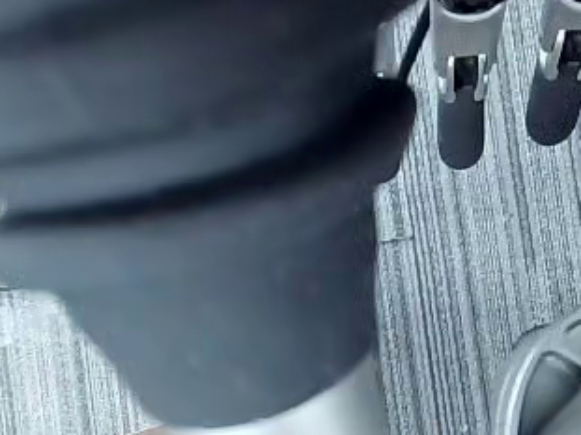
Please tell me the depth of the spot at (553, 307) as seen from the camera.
approx. 52.5cm
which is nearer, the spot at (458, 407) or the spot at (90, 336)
the spot at (90, 336)
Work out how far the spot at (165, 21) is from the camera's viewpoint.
approx. 4.7cm
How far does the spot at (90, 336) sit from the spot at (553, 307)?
approx. 54.5cm
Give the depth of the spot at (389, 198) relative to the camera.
approx. 61.5cm
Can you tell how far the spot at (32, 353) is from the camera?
approx. 85.7cm
